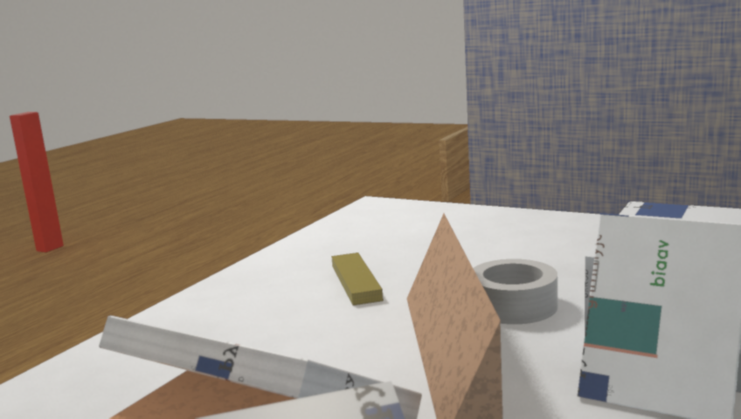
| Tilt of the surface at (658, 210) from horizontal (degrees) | 0 |
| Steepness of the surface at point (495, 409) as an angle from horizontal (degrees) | 90 |
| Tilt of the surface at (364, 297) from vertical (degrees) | 0 |
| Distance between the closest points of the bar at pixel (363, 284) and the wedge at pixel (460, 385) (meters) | 0.013 |
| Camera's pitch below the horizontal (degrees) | 16 |
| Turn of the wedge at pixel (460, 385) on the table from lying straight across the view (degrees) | 87 |
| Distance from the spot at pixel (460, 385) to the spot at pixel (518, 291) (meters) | 0.102 |
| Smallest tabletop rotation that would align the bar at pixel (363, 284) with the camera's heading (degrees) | 11 |
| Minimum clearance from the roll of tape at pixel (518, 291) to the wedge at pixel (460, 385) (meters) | 0.009 |
